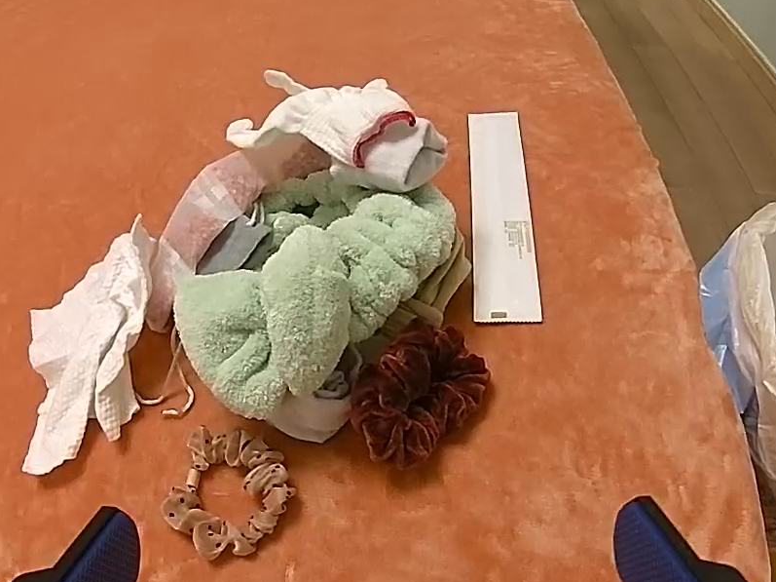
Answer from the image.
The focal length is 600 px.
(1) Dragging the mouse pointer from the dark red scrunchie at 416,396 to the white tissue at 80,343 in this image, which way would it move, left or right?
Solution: left
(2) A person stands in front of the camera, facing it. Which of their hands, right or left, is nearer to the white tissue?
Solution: right
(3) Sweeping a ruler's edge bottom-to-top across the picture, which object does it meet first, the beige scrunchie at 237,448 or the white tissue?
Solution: the beige scrunchie
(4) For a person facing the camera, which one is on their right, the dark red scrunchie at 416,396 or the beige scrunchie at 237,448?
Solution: the beige scrunchie
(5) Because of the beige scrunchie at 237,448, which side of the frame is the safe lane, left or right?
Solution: right
